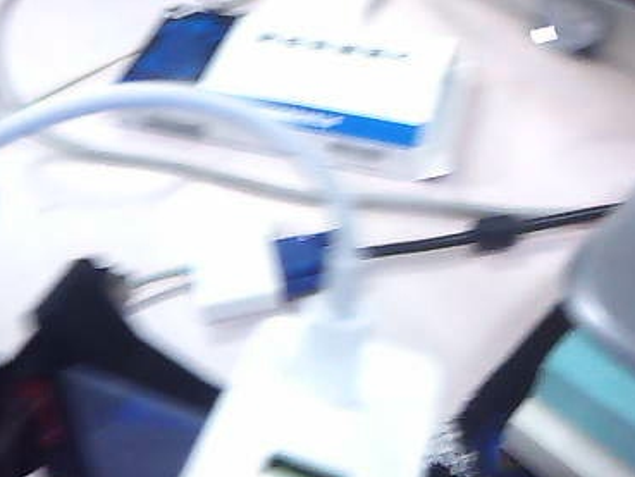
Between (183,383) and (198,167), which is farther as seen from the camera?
(198,167)

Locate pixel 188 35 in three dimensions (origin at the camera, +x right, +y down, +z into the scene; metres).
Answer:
(-0.082, -0.129, 0.486)

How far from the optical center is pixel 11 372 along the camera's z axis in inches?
7.45

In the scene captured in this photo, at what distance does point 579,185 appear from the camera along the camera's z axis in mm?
431

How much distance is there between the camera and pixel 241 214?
0.403 metres

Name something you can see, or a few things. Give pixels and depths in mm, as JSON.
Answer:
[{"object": "charger", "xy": [310, 476], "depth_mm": 119}]

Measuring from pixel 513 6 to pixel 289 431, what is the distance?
1.511ft

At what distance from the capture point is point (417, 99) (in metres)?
0.442

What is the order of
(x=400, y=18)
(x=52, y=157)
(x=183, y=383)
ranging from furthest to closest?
(x=400, y=18) → (x=52, y=157) → (x=183, y=383)

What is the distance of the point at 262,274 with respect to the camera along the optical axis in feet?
1.237

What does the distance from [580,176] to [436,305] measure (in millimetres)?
119

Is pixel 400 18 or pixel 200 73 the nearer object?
pixel 200 73

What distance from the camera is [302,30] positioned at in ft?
1.597

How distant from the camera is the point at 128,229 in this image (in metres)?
0.416

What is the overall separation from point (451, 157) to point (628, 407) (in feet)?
0.720

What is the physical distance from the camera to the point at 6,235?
0.414m

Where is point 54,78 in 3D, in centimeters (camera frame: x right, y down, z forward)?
(-17.4, -10.6, 50.0)

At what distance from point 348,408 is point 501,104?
376mm
